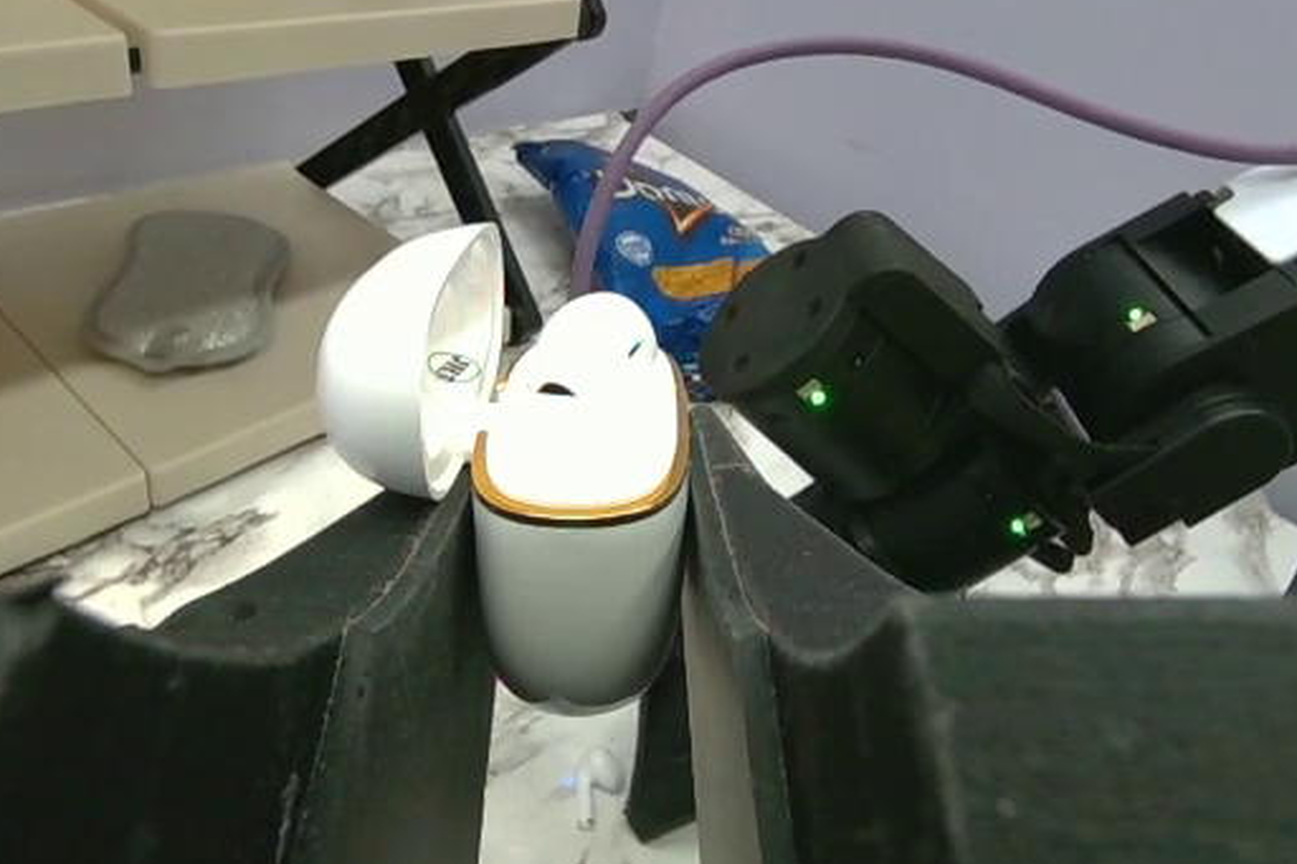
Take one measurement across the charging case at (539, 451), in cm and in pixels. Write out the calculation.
True span ≈ 5.0 cm
Edge pixels: (392, 249), (673, 634)
Apparent span = √((673 - 392)² + (634 - 249)²) = 477 px
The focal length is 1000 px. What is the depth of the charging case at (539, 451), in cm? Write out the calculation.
Depth = focal length · true span / apparent span = 1000 · 5.0 / 477 = 10.5 cm
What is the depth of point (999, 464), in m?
0.291
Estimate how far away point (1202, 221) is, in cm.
29.8
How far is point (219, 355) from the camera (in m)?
0.513
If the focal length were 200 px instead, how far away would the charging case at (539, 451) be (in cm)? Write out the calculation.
Depth = focal length · true span / apparent span = 200 · 5.0 / 477 = 2.1 cm
